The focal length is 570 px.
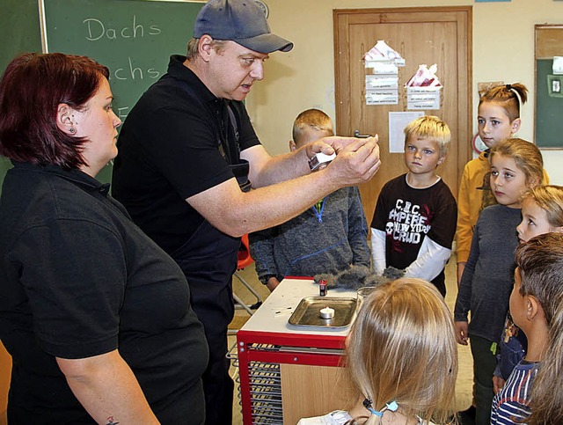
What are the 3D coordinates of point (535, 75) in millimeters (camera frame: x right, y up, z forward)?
(2258, 1221, 5047)

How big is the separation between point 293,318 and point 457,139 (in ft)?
13.1

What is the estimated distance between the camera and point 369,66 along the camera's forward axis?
17.2 ft

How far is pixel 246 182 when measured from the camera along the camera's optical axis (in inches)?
72.4

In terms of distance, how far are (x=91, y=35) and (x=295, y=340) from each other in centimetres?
220

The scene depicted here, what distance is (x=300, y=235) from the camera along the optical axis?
7.80 feet

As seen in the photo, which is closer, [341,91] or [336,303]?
[336,303]

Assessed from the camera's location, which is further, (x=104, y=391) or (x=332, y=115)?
(x=332, y=115)

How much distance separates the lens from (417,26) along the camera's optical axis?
516 cm

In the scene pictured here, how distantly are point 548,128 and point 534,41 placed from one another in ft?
2.53

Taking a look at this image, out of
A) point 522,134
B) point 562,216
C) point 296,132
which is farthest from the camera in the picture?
point 522,134

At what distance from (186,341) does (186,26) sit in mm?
2557

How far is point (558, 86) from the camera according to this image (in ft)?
16.5

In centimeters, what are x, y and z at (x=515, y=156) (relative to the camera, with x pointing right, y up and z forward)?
(89, 21, 216)

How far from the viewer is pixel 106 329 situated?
1007 millimetres

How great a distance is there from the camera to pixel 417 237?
8.28 ft

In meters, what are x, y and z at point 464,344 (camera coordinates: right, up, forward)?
(0.74, -0.53, 2.29)

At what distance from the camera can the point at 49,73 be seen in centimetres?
106

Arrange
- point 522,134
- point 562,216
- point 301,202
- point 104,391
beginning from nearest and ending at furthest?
point 104,391, point 301,202, point 562,216, point 522,134

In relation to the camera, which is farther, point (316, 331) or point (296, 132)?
point (296, 132)

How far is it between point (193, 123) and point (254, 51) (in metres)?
0.28

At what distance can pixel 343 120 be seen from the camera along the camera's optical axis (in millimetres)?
5324

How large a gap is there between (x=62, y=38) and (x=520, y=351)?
256cm
